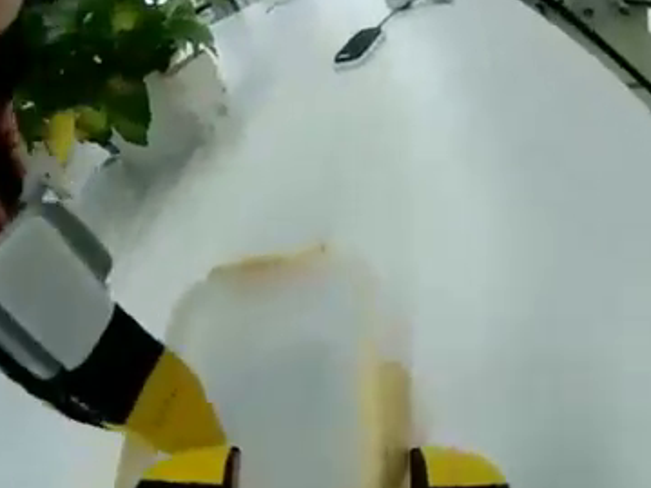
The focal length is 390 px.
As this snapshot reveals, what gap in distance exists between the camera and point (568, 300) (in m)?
0.18

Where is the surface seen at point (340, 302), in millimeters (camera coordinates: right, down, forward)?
(9, 36, 240)

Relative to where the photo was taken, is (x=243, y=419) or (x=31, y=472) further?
(x=31, y=472)

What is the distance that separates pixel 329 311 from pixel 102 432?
211 mm

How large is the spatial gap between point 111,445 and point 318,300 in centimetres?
19.9

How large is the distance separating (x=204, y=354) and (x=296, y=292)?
0.08m

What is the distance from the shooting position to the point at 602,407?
13.4 centimetres

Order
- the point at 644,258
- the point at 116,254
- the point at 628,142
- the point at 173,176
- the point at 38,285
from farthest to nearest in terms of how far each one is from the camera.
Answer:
1. the point at 173,176
2. the point at 116,254
3. the point at 628,142
4. the point at 644,258
5. the point at 38,285

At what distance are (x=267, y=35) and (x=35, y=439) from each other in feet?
3.00

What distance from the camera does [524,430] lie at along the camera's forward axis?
146 millimetres

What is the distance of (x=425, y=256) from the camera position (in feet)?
0.77

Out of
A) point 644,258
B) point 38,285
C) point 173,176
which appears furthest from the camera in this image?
point 173,176

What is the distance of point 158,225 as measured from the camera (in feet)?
1.33

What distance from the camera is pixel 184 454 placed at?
0.311 ft

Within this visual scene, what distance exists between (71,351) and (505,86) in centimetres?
39.0

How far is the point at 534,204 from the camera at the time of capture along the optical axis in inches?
8.91

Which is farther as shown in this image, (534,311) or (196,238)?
(196,238)

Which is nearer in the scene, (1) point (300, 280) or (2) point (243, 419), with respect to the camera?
(2) point (243, 419)

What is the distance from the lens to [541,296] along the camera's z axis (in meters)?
0.19

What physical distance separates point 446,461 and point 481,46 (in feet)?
1.51

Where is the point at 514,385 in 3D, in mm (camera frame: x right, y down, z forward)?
(93, 68, 163)

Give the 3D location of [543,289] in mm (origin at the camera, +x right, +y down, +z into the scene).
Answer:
(121, 23, 188)

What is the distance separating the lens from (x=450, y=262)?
0.23 metres
